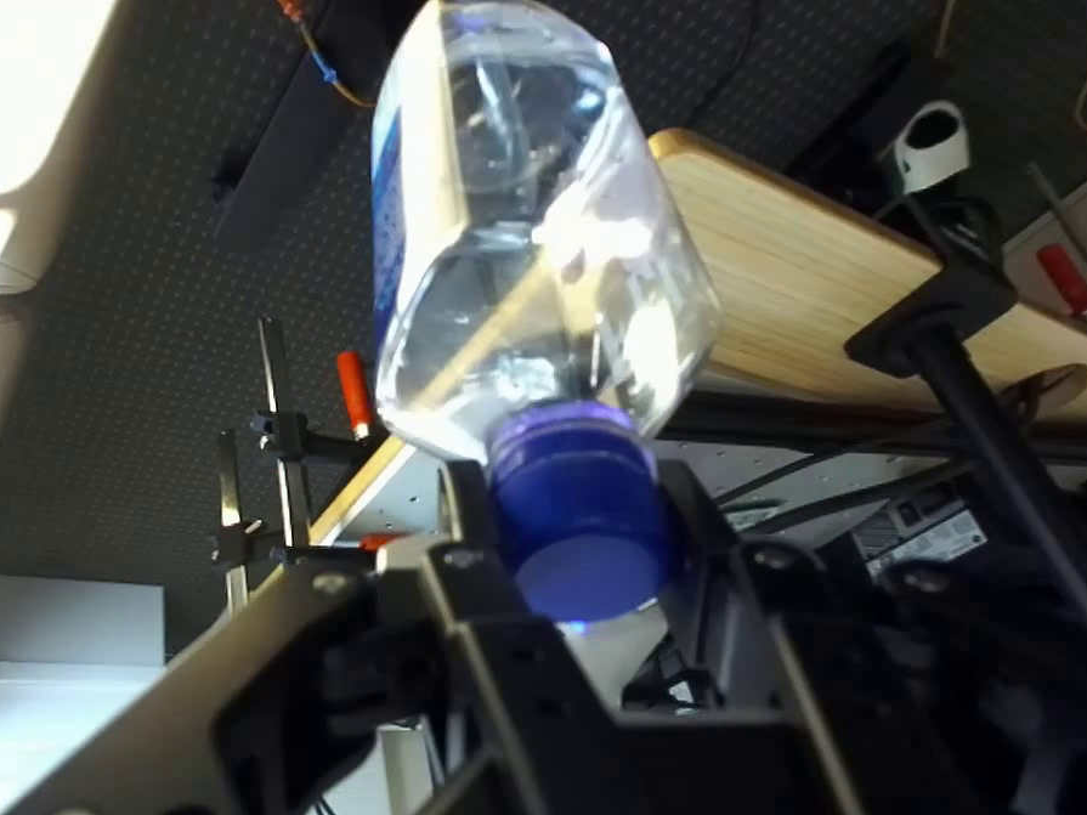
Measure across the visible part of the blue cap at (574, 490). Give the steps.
Actual size: about 4.2 cm
Endpoints: (557, 404), (600, 619)
Size in the image = sqrt((600 - 557)^2 + (619 - 404)^2) = 219 px
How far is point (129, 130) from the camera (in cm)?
118.3
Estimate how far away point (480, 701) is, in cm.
9.2
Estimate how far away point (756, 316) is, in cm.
55.3
